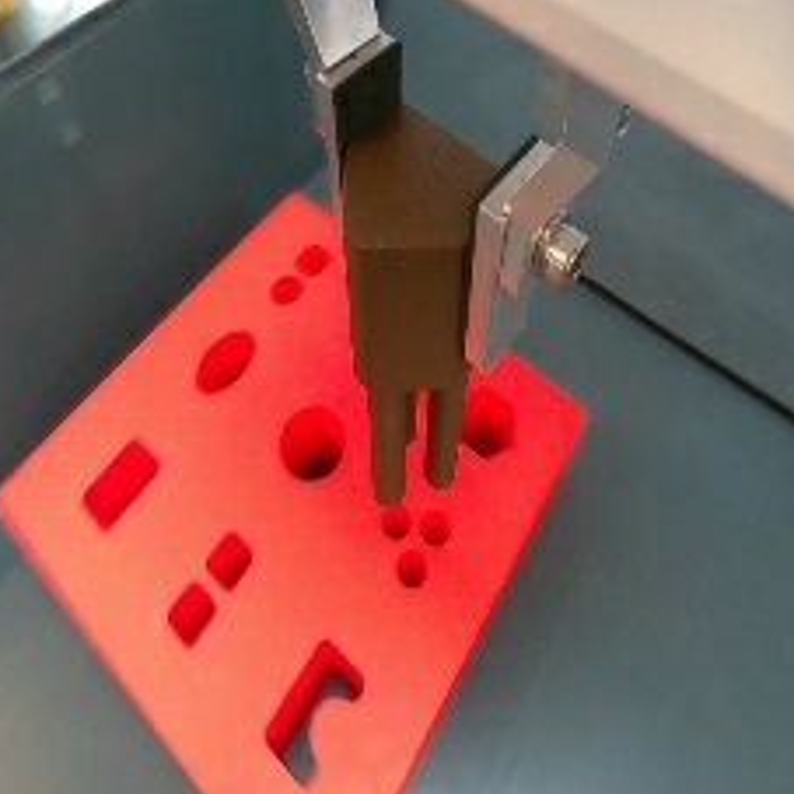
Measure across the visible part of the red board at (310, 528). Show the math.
Real size ≈ 22.5 cm
Edges: (131, 357), (460, 671)
Apparent size = √((460 − 131)² + (671 − 357)²) = 455 px
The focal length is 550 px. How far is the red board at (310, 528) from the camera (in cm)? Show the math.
Distance from the camera = focal length × real size ÷ apparent size = 550 × 22.5 ÷ 455 = 27.2 cm
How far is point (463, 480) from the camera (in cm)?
28.8
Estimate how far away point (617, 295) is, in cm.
40.5
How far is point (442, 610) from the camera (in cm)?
25.8
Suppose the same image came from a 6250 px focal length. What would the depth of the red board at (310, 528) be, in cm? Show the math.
Distance from the camera = focal length × real size ÷ apparent size = 6250 × 22.5 ÷ 455 = 309.1 cm
